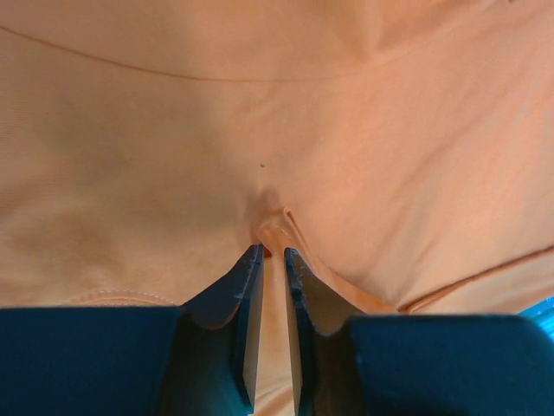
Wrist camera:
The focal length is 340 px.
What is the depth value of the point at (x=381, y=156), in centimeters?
Its depth is about 18.4cm.
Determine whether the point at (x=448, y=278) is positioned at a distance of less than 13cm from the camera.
no
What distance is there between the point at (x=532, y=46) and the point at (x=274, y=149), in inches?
approx 6.4in
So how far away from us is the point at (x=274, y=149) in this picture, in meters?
Maybe 0.153m.
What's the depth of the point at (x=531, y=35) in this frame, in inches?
Depth: 7.3in.
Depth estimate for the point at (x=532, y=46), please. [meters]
Roughly 0.189m from the viewpoint.
